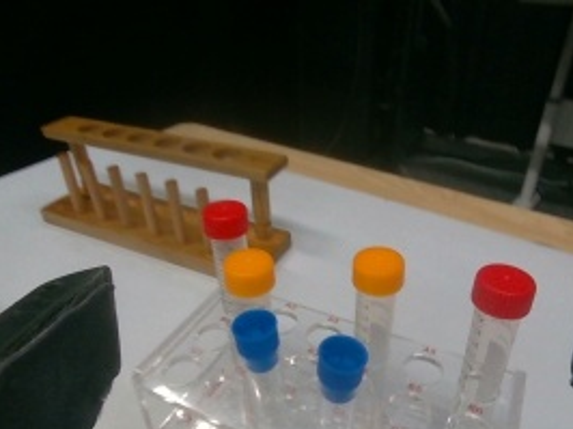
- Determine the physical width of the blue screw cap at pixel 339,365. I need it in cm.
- about 1.5 centimetres
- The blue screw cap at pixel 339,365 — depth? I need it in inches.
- about 5.8 inches
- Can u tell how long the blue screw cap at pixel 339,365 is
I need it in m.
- about 0.022 metres
